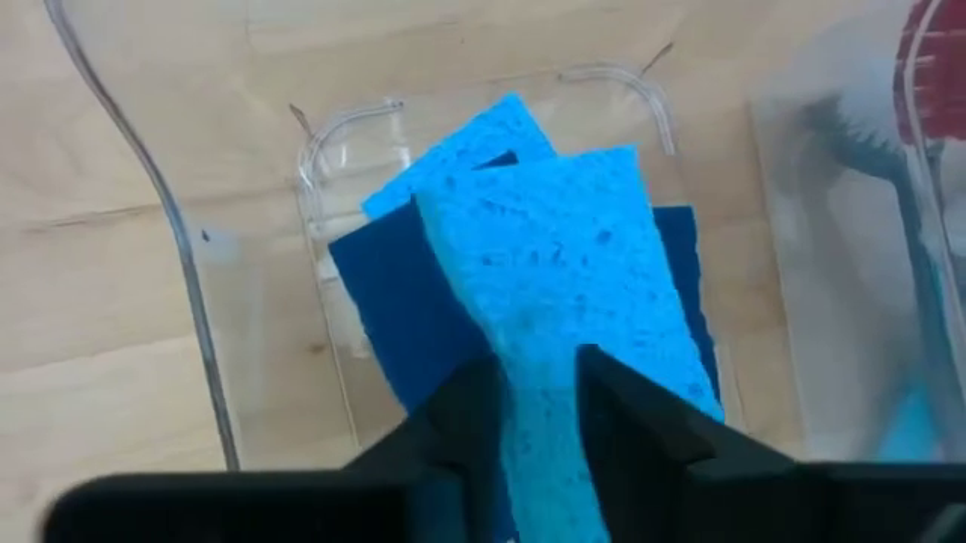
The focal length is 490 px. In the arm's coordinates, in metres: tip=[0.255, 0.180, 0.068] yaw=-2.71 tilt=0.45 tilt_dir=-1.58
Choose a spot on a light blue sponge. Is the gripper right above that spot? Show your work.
Light blue sponge: pixel (559, 258)
Going straight down, the gripper lands at: (531, 361)
Offset right in the image: about 0.006 m
Offset up in the image: about 0.023 m
Image right, in the arm's axes = (cos(yaw), sin(yaw)) = (cos(-2.71), sin(-2.71)) = (-0.908, -0.418)
Image up, in the arm's axes = (-sin(yaw), cos(yaw)) = (0.418, -0.908)
Move = offset right * image right + offset up * image up = 0.006 * (-0.908, -0.418) + 0.023 * (0.418, -0.908) = (0.004, -0.023) m
New position = tip + move = (0.255, 0.180) + (0.004, -0.023) = (0.259, 0.157) m
Length of the move = sqrt(0.004^2 + (-0.023)^2) = 0.023 m
Lined up (within 0.02 m)? 0.023 >= 0.02, so no
